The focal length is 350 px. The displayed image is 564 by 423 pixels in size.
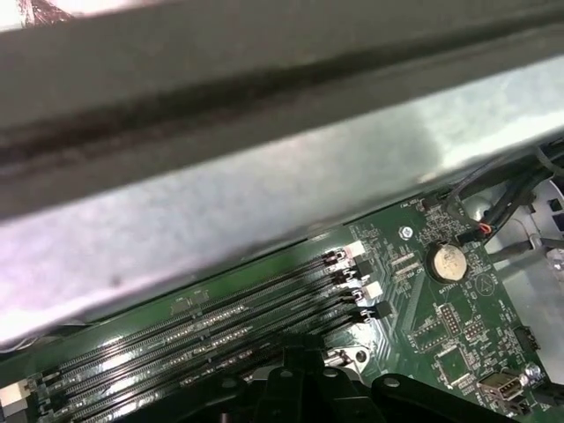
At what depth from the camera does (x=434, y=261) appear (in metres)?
0.187

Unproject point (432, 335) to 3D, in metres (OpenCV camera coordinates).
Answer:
(0.080, 0.063, 0.183)

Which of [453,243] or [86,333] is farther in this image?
[453,243]

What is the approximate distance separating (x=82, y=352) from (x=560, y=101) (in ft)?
0.576

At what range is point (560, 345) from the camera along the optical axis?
211mm

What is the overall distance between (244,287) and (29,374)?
0.095m

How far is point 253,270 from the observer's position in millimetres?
171

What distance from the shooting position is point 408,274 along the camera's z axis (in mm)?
188

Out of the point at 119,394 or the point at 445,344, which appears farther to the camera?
the point at 445,344

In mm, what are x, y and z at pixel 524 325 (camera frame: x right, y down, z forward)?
(148, 66, 210)

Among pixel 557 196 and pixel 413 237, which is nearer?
pixel 413 237

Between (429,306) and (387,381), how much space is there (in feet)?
0.361

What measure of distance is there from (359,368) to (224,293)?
0.249 ft

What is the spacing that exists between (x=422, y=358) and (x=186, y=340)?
0.119 meters

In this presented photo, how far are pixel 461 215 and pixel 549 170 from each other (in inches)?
2.72

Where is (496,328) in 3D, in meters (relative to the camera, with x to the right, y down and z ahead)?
(0.120, 0.062, 0.191)

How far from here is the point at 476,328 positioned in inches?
7.44

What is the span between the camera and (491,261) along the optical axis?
0.201 m

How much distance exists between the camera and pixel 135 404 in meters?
0.148

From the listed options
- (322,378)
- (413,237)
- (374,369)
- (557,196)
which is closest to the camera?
(322,378)

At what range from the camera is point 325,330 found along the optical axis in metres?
0.171

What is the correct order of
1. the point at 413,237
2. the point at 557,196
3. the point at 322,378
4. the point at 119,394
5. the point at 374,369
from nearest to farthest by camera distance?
the point at 322,378 < the point at 119,394 < the point at 374,369 < the point at 413,237 < the point at 557,196

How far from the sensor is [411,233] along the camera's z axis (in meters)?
0.194
